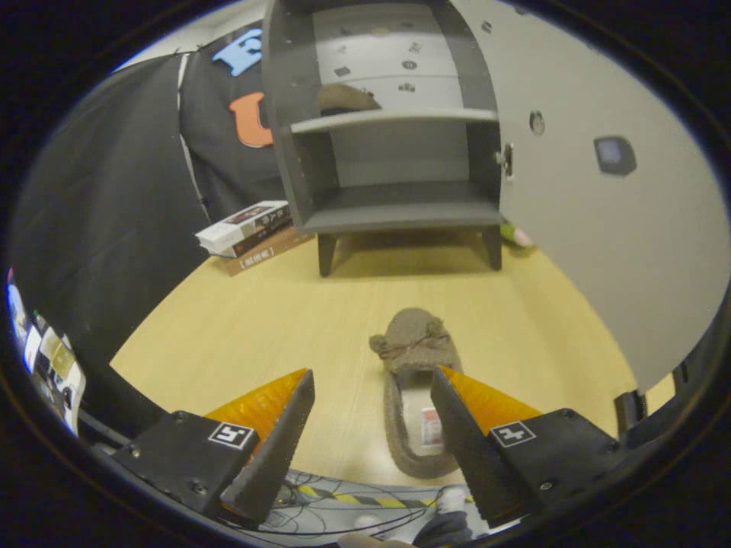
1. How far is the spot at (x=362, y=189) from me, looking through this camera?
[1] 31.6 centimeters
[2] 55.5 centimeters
2
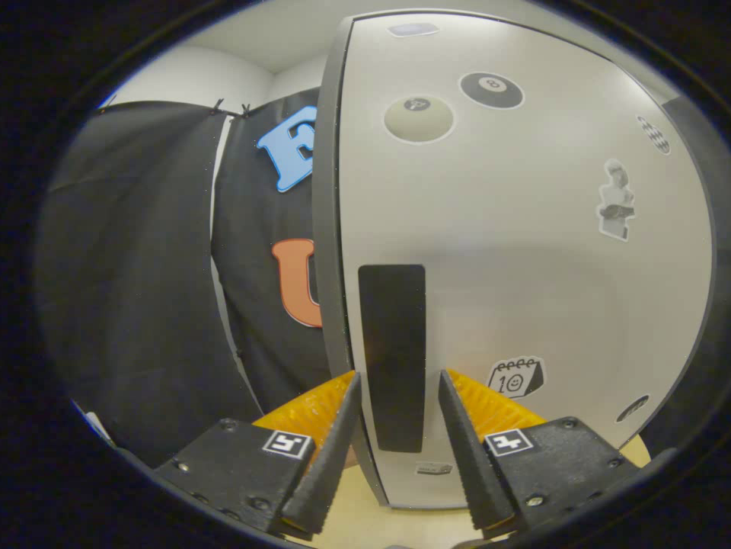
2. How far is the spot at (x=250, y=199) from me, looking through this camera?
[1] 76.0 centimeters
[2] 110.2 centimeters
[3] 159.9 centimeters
1
